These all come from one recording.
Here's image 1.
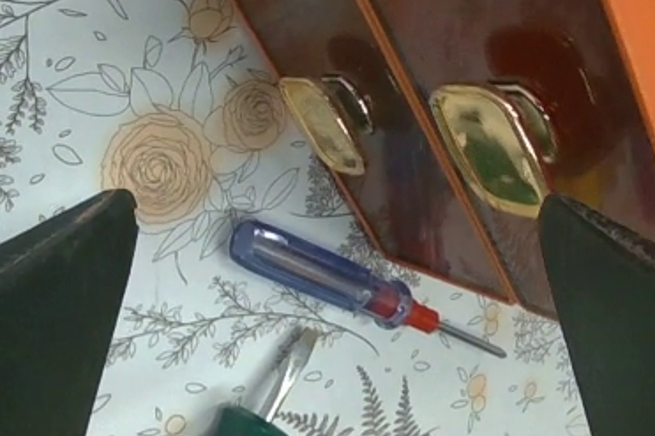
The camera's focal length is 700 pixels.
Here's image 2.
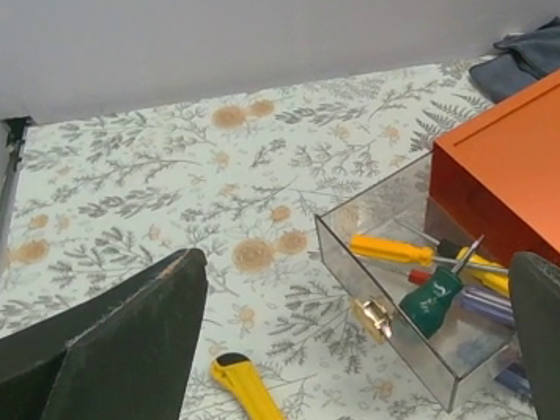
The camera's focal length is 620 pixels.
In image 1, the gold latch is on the right.
